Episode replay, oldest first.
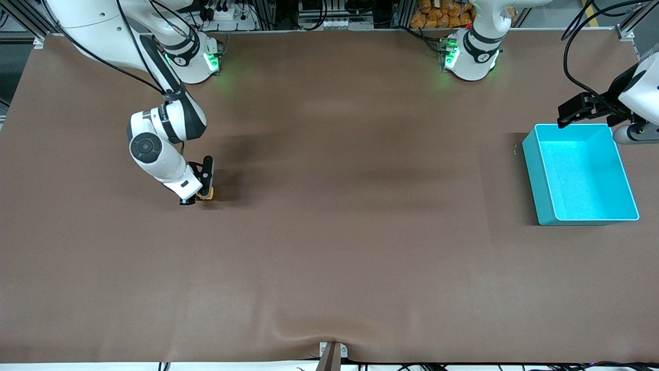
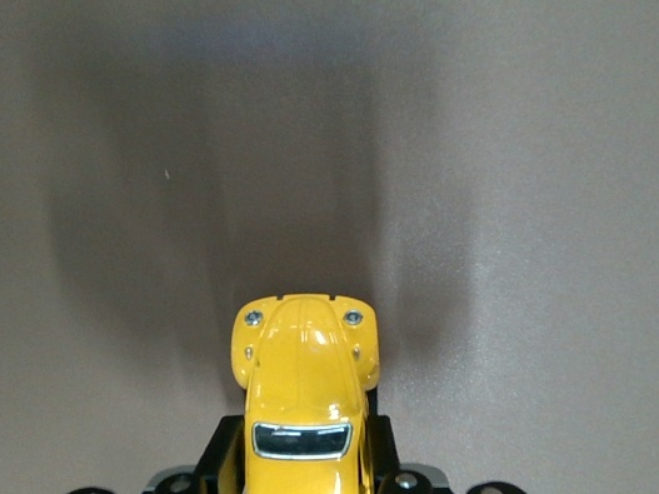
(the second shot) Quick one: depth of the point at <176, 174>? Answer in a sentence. That's 15.8 cm.
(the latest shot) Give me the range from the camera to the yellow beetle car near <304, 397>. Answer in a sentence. I'd estimate 12.8 cm.
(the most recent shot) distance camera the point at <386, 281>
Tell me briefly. Around 16.0 cm.
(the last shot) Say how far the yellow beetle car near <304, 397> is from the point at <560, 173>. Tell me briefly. Around 10.3 cm.
